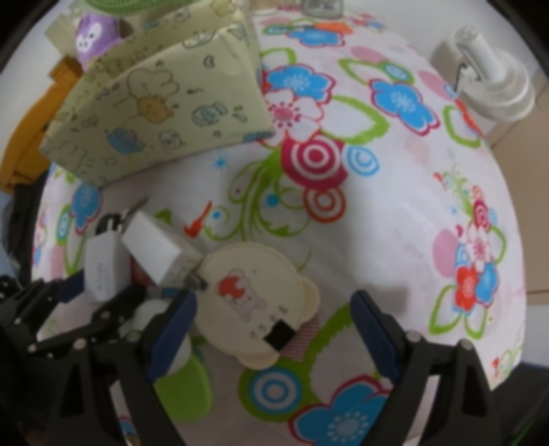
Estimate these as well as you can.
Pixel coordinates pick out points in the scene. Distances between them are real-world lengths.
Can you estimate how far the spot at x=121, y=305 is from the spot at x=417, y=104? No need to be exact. Best guess: 318 millimetres.
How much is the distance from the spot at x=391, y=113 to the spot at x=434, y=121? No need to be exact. About 56 millimetres.
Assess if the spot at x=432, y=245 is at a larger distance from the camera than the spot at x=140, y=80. yep
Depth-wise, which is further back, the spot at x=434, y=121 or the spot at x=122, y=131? the spot at x=434, y=121
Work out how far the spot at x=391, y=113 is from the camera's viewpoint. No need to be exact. Close to 153 millimetres.
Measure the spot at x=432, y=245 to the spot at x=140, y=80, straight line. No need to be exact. The distance is about 219 millimetres.
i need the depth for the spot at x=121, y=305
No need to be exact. 107 millimetres from the camera.
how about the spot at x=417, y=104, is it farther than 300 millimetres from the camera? nope
